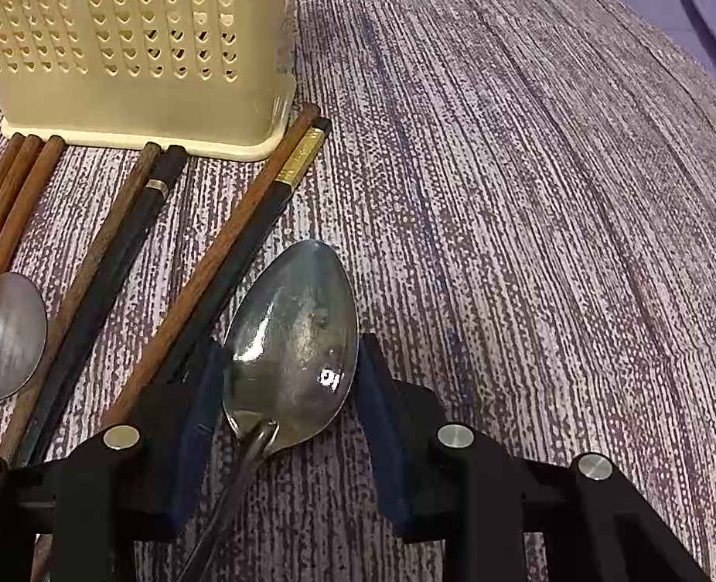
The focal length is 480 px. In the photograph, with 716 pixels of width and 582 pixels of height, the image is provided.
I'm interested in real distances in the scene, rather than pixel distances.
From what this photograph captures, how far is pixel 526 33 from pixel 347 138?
0.574ft

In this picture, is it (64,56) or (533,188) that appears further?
(533,188)

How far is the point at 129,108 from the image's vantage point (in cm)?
15.1

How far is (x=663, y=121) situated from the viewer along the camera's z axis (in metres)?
0.23

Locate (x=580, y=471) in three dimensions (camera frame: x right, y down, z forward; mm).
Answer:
(40, 32, 73)

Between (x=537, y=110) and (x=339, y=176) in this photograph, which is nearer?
(x=339, y=176)

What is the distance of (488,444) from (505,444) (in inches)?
2.17

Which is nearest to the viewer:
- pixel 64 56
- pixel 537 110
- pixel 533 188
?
pixel 64 56

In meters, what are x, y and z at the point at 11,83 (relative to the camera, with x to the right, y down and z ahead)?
(-0.135, -0.079, 0.137)

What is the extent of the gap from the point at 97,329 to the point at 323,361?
7.0 cm

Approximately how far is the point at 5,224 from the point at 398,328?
14.2 centimetres

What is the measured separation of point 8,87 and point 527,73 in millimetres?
259

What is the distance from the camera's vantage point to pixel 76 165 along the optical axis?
0.520ft

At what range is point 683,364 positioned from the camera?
0.484ft

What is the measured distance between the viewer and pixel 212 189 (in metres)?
0.16

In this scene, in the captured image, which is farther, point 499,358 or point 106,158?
point 106,158

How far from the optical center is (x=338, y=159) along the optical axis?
0.18 metres

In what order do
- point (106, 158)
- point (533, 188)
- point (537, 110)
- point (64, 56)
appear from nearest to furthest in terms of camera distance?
point (64, 56), point (106, 158), point (533, 188), point (537, 110)

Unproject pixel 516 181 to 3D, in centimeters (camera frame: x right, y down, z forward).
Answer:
(6.6, -4.2, 18.3)

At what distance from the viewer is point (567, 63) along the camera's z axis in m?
0.25

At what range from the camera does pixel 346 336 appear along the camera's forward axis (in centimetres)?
11.6

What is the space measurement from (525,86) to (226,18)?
16.9cm

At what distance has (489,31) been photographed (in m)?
0.26
